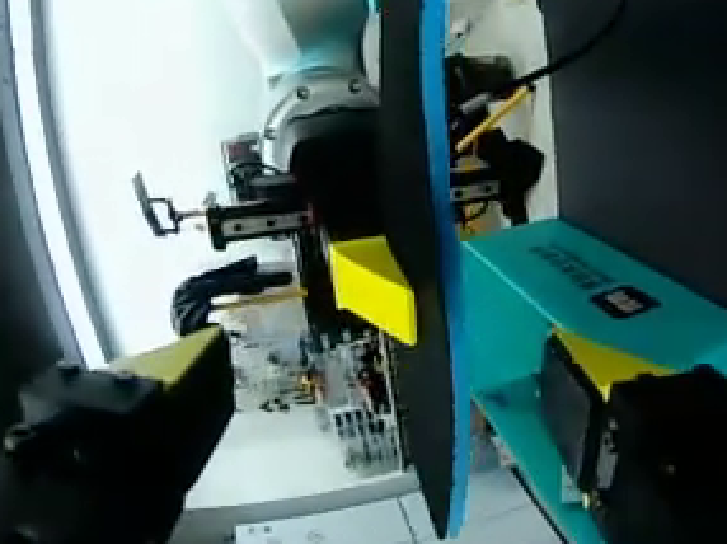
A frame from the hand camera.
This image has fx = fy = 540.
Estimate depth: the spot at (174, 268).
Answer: 10.6 ft.
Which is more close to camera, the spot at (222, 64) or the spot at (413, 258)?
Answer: The spot at (413, 258).
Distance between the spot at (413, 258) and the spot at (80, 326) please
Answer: 10.9 ft.
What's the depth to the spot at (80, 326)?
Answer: 9.7 ft.
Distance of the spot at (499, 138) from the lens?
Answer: 8.4 ft.
